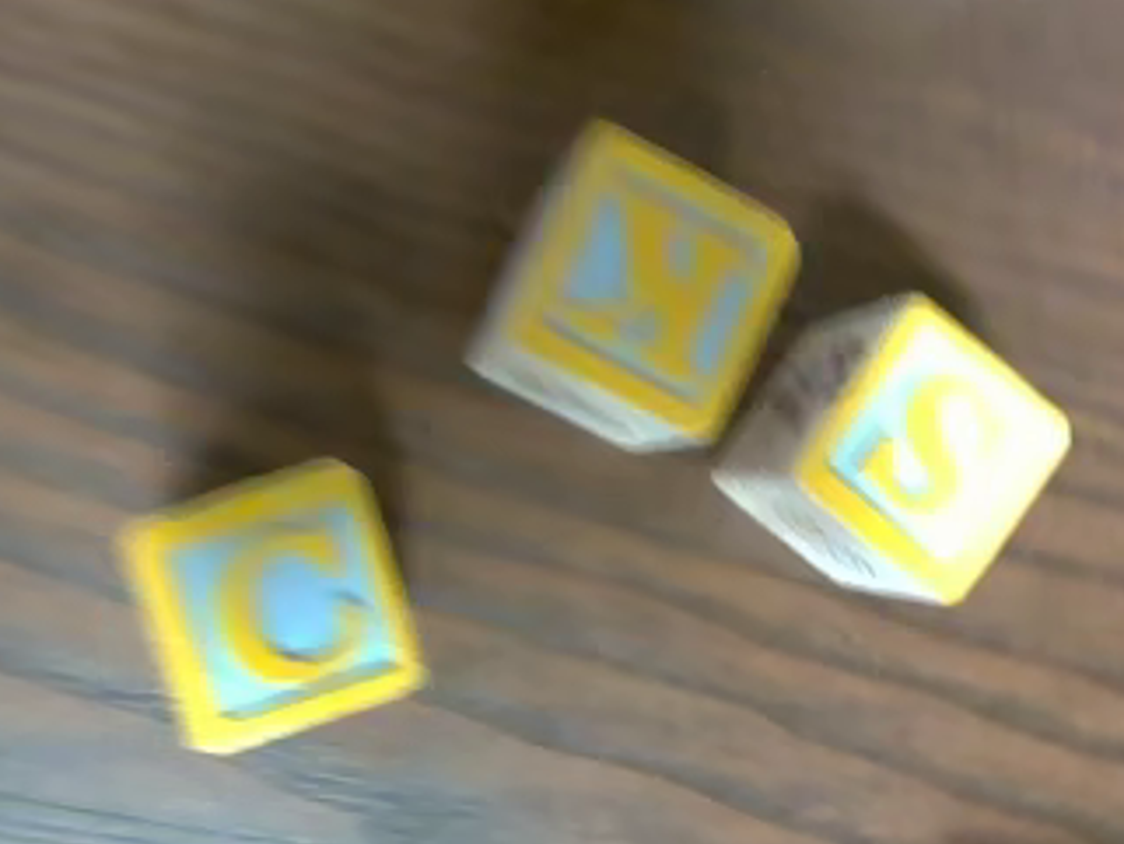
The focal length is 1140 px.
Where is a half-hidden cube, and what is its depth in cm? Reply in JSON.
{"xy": [264, 572], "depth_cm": 14.0}
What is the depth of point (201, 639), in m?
0.140
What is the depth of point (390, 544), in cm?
17.2
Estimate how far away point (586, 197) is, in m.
0.142
